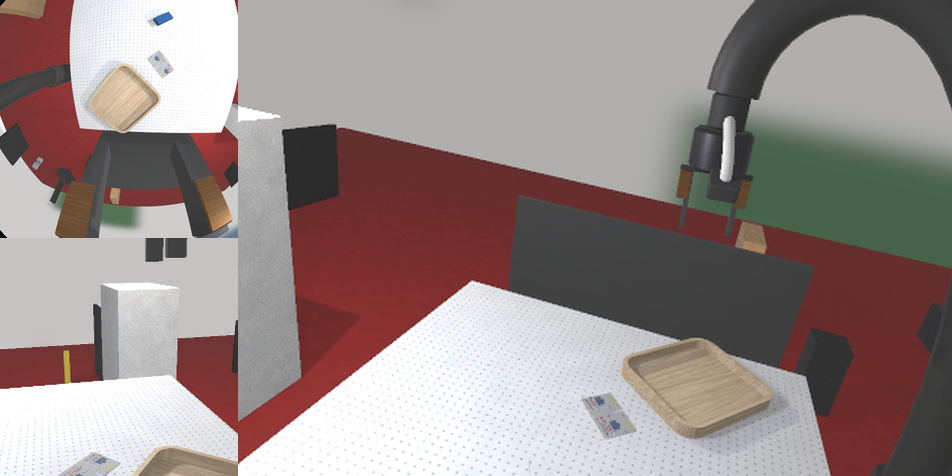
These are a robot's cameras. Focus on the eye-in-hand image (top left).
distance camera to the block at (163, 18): 8.3 in
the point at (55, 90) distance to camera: 54.4 in
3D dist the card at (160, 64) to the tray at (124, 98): 6.9 in
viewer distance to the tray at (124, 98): 15.0 in
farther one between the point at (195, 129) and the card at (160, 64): the point at (195, 129)
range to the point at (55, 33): 38.4 in
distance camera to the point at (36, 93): 57.2 in
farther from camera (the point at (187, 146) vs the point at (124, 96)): the point at (187, 146)
